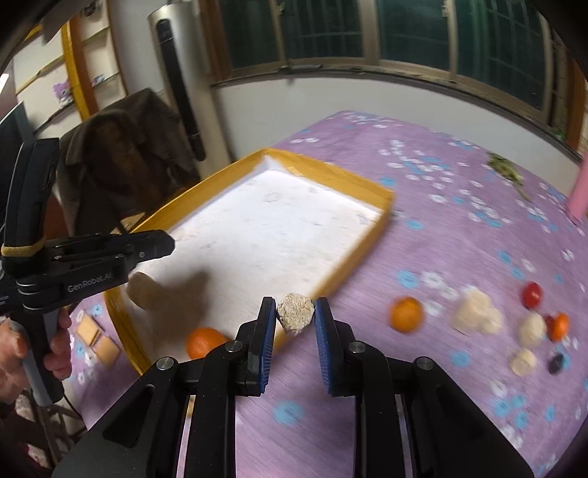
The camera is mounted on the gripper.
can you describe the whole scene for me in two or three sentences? a black gripper is holding a small pale, bumpy piece over a table with a purple flowered cover. a white tray with a yellow rim sits on the left with a few items in it, and more small orange, red, pale and dark items are scattered on the right. there are dark windows along the back, and a hand on the left is holding another black device.
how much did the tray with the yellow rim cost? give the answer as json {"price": null, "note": "can't tell from the photo"}
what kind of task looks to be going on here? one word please sorting
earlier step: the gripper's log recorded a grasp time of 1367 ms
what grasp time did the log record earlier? 1367 ms
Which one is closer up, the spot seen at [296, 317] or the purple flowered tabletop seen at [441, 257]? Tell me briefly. The spot seen at [296, 317] is the nearer one.
